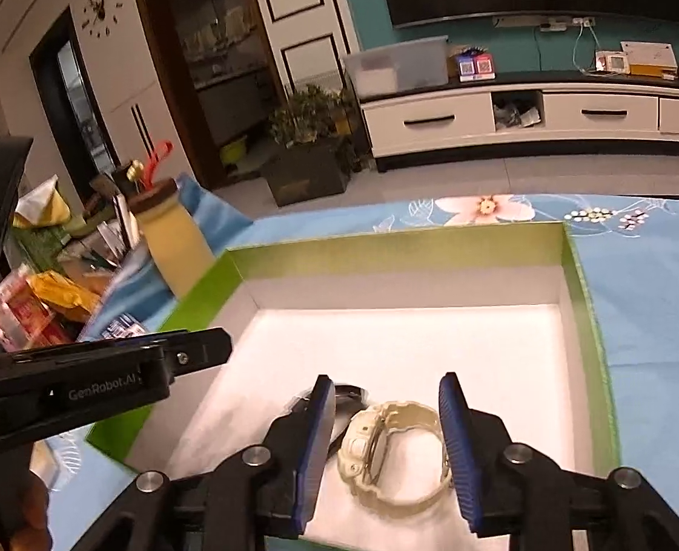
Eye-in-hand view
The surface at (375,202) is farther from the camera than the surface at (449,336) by 1.33m.
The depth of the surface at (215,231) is 0.50m.
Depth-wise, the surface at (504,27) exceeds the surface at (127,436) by 1.24m.
